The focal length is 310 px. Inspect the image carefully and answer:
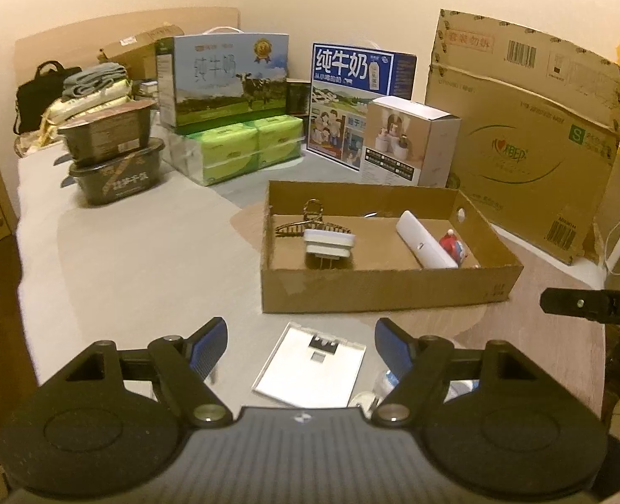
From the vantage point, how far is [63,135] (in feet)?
1.302

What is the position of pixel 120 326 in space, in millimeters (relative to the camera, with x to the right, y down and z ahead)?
(-216, 86, 303)

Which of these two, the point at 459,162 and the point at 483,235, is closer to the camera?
the point at 483,235

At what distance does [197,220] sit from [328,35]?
1.239 metres

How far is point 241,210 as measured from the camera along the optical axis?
0.513 m

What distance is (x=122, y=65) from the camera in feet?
3.241

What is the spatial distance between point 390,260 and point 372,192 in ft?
0.405

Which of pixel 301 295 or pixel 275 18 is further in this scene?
pixel 275 18

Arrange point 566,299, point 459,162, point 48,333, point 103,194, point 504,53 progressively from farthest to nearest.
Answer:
point 459,162 → point 103,194 → point 504,53 → point 48,333 → point 566,299

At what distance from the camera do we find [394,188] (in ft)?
1.615

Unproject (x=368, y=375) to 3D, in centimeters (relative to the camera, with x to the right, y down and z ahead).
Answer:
(5.8, 12.2, 29.0)

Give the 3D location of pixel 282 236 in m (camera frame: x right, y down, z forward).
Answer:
(-0.040, -0.023, 0.459)

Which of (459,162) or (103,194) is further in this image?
(459,162)

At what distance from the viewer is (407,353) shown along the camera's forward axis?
0.329ft

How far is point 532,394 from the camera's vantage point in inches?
2.23

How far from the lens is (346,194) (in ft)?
1.615

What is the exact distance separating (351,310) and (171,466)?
12.54 inches

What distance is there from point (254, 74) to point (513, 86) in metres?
0.514

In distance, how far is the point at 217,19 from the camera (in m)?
1.395

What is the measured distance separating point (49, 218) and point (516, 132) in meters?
0.897

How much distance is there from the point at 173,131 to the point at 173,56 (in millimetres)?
161

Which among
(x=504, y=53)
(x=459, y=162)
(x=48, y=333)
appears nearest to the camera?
(x=48, y=333)

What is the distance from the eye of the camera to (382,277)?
320 mm
